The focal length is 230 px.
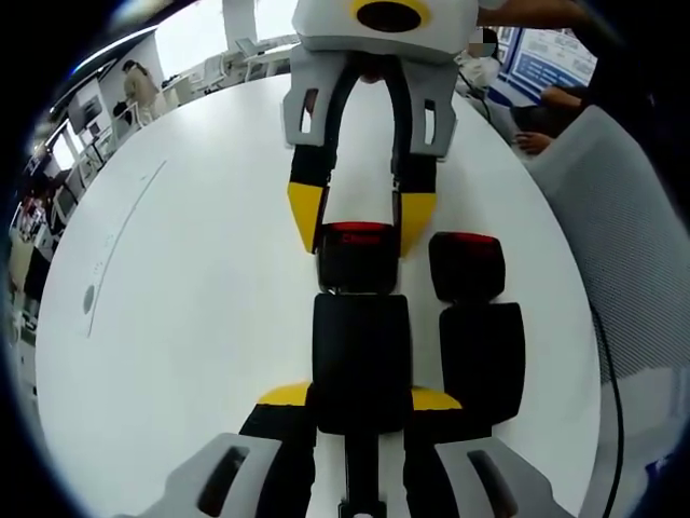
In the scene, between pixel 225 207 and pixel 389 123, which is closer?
pixel 225 207

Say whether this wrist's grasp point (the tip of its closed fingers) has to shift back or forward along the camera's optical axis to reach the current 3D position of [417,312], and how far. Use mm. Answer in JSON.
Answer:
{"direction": "forward", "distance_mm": 31}

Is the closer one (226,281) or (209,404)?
(209,404)

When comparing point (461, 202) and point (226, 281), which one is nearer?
point (226, 281)

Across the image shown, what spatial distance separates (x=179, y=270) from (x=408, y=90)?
8.61 inches

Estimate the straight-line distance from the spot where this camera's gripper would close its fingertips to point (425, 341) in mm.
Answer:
51

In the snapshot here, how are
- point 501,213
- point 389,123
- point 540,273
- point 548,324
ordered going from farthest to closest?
point 389,123
point 501,213
point 540,273
point 548,324

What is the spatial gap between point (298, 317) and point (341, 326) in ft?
0.15

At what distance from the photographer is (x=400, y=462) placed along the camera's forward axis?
4.11 inches

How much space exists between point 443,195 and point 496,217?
0.06 metres

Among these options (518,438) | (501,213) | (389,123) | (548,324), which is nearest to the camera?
(518,438)

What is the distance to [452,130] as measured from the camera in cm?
10.3

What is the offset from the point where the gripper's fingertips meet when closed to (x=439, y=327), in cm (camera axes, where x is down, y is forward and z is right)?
(-2.8, 1.6, 4.8)

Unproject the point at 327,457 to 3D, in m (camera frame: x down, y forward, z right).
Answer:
(0.109, 0.106, -0.017)

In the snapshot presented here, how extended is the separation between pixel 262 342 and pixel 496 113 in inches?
44.24

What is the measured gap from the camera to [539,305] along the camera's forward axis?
0.490ft

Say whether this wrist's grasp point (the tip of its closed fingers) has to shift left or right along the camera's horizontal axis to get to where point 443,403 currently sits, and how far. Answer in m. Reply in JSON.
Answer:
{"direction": "right", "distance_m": 0.034}

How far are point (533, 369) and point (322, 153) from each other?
0.21m

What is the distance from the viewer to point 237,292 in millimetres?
150

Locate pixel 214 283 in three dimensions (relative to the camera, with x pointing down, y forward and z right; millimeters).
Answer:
(5, 153, -110)

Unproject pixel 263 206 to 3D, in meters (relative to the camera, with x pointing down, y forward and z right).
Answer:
(-0.063, 0.186, -0.082)

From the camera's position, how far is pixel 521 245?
0.17 metres

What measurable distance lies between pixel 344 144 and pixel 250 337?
0.22 m

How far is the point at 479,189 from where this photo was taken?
0.670 ft

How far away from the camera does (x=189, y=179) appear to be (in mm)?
211

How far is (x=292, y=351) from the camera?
0.13 metres

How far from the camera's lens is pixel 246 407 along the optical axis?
0.383ft
